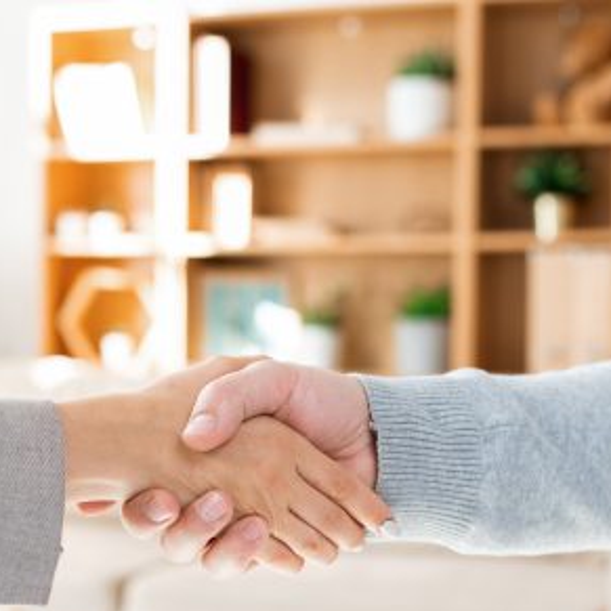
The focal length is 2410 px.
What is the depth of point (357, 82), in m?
3.88
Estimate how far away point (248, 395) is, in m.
1.36
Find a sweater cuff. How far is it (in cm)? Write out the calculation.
Pixel: (429, 454)
Edges: (418, 378), (441, 542)
Apparent size = √((441 - 418)² + (542 - 378)²) = 166 px
Real size ≈ 9.3 cm
Distance from the camera = focal length · real size / apparent size = 2410 · 9.3 / 166 = 135.0 cm
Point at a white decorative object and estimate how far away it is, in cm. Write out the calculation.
Pixel: (213, 95)
Edges: (211, 156), (213, 34)
Apparent size = √((213 - 211)² + (156 - 34)²) = 122 px
Real size ≈ 19.2 cm
Distance from the camera = focal length · real size / apparent size = 2410 · 19.2 / 122 = 379.3 cm
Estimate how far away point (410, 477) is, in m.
1.35
